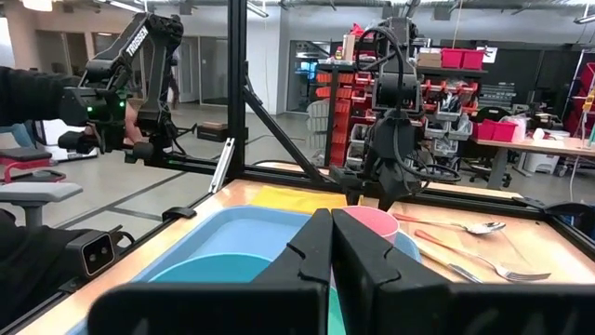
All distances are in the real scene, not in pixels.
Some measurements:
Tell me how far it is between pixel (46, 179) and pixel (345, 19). About 14.3 ft
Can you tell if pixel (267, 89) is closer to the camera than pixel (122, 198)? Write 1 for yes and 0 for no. 0
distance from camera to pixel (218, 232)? About 1.7 ft
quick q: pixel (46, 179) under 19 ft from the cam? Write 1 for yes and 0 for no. 1
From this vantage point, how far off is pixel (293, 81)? About 16.5 ft
